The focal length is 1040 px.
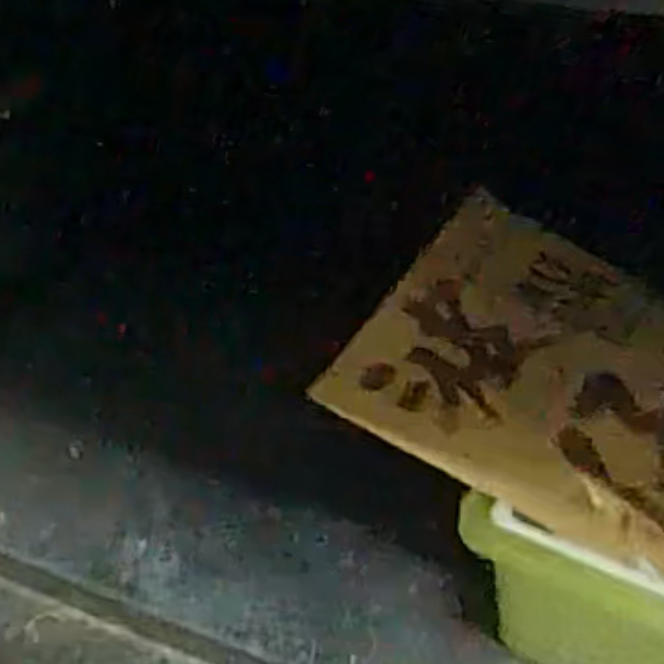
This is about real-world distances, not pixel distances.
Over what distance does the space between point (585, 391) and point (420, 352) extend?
5.5 centimetres

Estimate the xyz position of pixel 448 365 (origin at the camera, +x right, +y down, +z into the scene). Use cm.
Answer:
(3.9, 1.1, 34.6)

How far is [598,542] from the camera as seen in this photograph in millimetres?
304

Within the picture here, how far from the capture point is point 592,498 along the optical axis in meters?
0.313

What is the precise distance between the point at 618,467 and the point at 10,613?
0.246m

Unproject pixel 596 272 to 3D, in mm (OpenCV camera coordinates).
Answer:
(93, -21, 369)

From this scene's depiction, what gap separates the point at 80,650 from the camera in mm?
392

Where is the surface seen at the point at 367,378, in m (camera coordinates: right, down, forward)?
(0.012, 0.015, 0.343)

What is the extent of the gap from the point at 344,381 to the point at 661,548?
4.36 inches

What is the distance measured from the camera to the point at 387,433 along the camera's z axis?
0.328 m

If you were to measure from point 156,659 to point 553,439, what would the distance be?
0.570ft

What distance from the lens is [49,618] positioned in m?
0.405

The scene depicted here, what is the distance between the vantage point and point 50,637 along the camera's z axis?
1.313ft

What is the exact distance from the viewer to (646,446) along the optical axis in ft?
1.057

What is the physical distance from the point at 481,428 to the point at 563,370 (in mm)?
36

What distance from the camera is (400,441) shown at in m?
0.326

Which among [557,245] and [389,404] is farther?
[557,245]

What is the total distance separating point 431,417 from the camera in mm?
332
